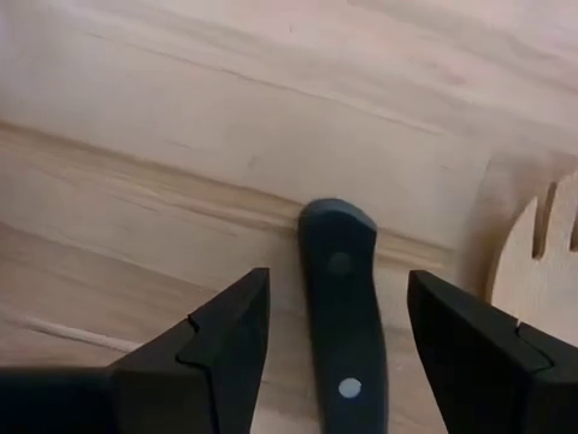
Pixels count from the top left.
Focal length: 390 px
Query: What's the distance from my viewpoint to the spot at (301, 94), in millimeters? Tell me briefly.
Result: Depth: 115 mm.
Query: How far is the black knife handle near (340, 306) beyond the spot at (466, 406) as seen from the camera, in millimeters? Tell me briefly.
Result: It's 45 mm deeper.
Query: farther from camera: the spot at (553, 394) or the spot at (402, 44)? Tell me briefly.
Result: The spot at (402, 44) is farther.
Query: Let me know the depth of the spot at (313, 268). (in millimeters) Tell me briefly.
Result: It's 114 mm away.
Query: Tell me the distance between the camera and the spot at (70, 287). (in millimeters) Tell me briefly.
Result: It's roughly 125 mm from the lens.
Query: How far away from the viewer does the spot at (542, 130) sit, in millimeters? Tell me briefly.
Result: Approximately 119 mm.
